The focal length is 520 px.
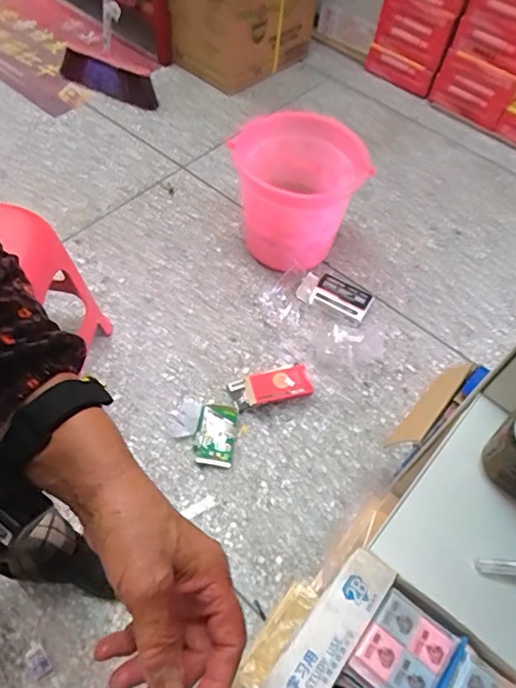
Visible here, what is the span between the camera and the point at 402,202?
5.330 feet

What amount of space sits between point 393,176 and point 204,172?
59.4cm

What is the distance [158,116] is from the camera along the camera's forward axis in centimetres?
177.3

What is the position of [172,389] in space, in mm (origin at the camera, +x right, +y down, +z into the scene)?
(-199, 106, 1207)

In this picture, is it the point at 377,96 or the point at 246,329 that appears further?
the point at 377,96

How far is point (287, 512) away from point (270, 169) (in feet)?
2.805

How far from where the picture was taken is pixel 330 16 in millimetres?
1882

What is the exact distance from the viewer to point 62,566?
0.845 metres

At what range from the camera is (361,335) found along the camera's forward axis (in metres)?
1.274

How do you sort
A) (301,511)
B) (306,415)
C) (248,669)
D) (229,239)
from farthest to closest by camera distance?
(229,239) → (306,415) → (301,511) → (248,669)

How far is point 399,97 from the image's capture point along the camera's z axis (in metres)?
1.879

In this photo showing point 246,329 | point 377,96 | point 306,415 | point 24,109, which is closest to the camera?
point 306,415

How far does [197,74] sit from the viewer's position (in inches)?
71.20

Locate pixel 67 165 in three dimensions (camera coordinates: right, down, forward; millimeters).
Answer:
(-576, -542, 1572)

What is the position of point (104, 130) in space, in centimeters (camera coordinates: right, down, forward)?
(-49.1, -68.4, 166.3)

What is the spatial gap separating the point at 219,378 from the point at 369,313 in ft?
1.477

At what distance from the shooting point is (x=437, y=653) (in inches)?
15.00

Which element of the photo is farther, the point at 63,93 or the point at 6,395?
the point at 63,93

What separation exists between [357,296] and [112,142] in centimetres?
92.4

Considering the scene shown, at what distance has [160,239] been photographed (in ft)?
4.768

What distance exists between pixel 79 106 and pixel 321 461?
1.391 meters

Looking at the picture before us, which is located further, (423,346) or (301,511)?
(423,346)

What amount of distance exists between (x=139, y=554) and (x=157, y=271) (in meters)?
1.187
